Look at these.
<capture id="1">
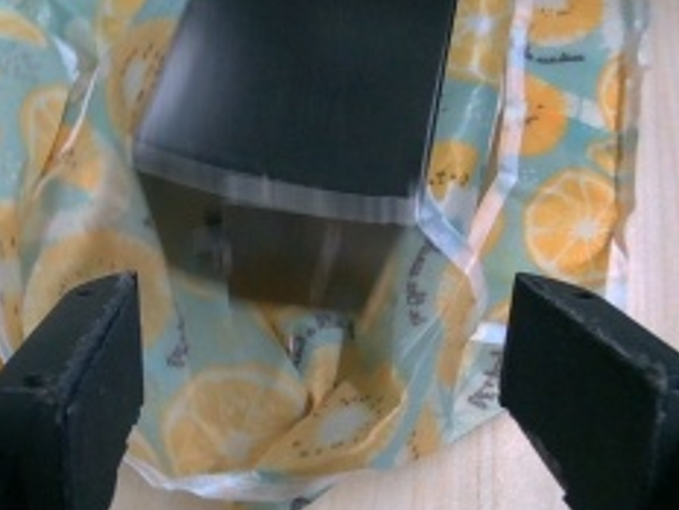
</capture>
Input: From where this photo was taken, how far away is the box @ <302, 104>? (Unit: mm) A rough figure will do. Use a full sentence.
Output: The box @ <302, 104> appears at a camera distance of 148 millimetres.
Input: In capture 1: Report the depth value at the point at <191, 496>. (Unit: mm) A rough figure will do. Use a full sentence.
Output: The point at <191, 496> has a depth from the camera of 194 millimetres.
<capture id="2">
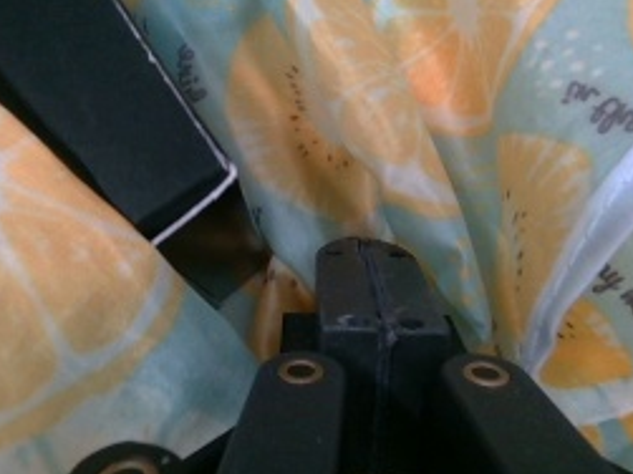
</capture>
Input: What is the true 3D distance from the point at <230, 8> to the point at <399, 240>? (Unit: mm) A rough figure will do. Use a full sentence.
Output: The actual distance between the point at <230, 8> and the point at <399, 240> is close to 67 millimetres.
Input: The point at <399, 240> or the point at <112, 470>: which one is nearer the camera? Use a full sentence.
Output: Of the point at <112, 470> and the point at <399, 240>, the one nearer the lens is the point at <112, 470>.
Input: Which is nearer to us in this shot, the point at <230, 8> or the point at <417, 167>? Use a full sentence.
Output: Between the point at <230, 8> and the point at <417, 167>, the one more in the foreground is the point at <417, 167>.
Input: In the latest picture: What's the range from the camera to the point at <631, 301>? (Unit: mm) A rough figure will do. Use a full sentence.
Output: The distance from the camera to the point at <631, 301> comes out to 117 millimetres.
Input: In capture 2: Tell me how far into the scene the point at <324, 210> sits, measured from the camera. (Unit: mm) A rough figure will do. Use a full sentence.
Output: Seen from the camera, the point at <324, 210> lies at a depth of 106 millimetres.
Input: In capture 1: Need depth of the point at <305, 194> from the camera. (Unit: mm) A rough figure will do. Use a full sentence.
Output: The distance between the lens and the point at <305, 194> is 141 millimetres.
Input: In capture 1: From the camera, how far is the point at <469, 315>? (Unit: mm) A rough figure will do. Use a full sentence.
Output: The point at <469, 315> sits 186 millimetres from the camera.
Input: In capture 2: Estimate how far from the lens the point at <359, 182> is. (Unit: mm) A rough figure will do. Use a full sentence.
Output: The distance between the lens and the point at <359, 182> is 101 millimetres.
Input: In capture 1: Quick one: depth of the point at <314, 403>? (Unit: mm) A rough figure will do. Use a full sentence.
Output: The z-distance from the camera to the point at <314, 403> is 189 millimetres.
